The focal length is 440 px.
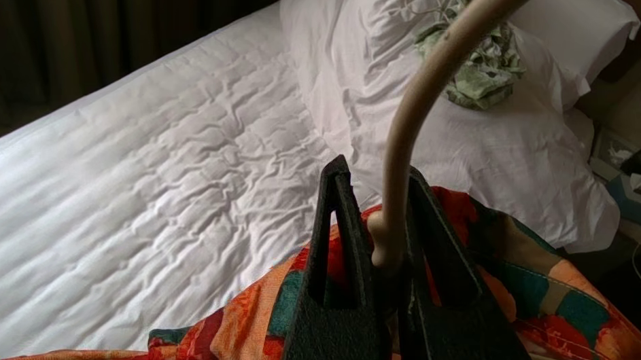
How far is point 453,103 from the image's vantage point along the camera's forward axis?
1.01m

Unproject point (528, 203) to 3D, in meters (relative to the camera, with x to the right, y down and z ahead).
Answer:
(0.507, 0.057, 1.045)

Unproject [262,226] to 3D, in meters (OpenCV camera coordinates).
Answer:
(-0.130, 0.105, 0.997)

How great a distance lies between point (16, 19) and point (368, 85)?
4.271 ft

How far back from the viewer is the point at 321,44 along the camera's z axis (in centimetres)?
123.8

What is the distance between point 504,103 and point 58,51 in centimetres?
157.7

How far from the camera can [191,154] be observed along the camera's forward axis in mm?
1063

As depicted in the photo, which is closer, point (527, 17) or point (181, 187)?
point (181, 187)

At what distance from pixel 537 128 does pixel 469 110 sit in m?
0.19

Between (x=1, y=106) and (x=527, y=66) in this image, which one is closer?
(x=527, y=66)

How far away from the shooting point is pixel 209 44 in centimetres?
131.0

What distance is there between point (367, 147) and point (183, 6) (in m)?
1.33

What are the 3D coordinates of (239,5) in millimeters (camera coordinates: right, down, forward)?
(-401, -870, 2216)

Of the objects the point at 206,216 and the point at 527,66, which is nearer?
the point at 206,216

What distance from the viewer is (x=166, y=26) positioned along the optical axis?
1.95 metres

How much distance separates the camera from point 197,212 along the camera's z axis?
0.97 m

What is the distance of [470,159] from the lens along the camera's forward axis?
40.24 inches

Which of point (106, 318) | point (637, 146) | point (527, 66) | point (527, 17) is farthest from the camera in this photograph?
point (637, 146)

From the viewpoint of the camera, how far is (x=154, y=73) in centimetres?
118.7

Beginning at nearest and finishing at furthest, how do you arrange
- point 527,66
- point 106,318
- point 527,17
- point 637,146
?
point 106,318
point 527,66
point 527,17
point 637,146

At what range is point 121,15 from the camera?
1760 mm

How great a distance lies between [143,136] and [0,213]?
323 millimetres

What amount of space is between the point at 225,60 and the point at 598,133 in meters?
1.40
